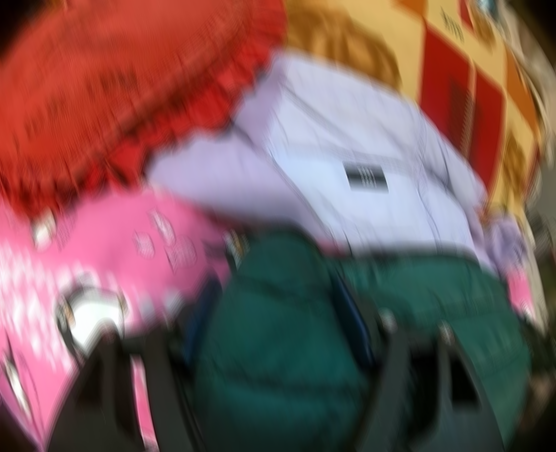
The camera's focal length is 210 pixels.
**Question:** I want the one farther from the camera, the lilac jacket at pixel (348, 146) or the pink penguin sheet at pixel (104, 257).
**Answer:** The lilac jacket.

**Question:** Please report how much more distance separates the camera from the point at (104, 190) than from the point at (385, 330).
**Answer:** 0.065 m.

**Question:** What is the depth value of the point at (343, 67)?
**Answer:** 0.199 m.

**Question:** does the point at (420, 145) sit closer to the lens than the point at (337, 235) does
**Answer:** No.

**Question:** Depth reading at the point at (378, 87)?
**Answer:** 0.187 m.

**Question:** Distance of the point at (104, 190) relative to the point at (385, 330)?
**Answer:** 0.207 m.

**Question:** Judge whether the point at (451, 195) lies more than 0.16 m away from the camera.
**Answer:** Yes.

